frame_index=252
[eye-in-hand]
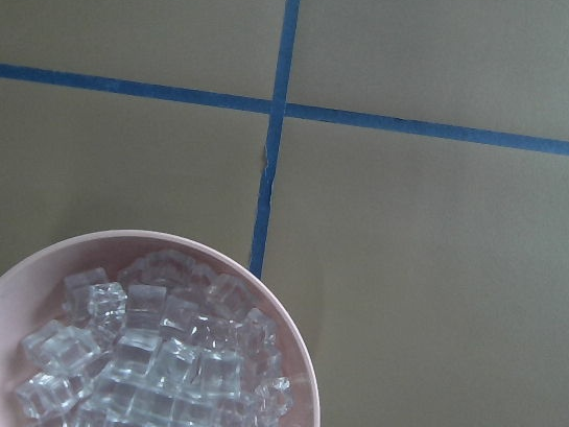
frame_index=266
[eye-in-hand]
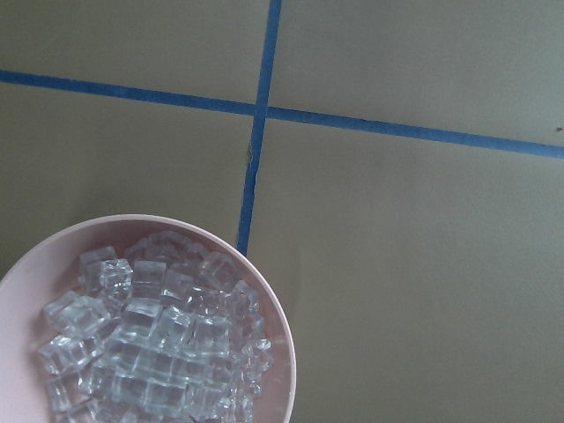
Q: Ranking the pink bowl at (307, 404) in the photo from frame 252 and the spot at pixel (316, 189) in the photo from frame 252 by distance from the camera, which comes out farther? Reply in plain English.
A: The spot at pixel (316, 189) in the photo from frame 252 is the more distant one.
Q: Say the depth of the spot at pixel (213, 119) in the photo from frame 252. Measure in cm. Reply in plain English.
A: That's 35.6 cm.
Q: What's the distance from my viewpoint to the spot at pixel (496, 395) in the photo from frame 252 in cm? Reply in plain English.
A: That's 34.9 cm.
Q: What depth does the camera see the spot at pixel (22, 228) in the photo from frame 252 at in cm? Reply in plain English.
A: Roughly 35.7 cm from the viewpoint.
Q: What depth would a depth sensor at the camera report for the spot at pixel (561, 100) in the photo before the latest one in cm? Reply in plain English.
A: Roughly 35.3 cm.
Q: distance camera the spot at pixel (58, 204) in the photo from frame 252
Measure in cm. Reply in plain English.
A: That's 35.7 cm.
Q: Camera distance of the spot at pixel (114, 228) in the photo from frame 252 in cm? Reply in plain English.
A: Estimated at 35.6 cm.
